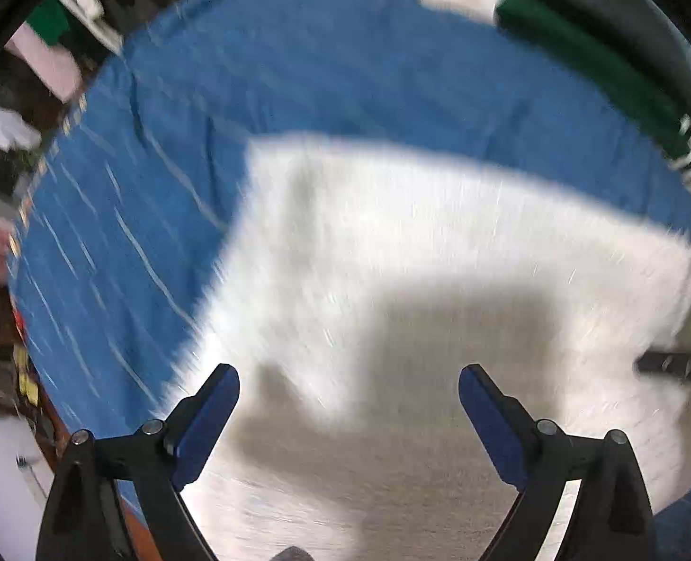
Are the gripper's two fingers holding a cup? No, there is no cup between the gripper's fingers.
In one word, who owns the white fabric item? Unknown
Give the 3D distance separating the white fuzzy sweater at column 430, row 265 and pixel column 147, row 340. roughly 211 millimeters
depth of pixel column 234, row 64 roughly 232 millimeters
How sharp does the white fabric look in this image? Soft and somewhat blurry
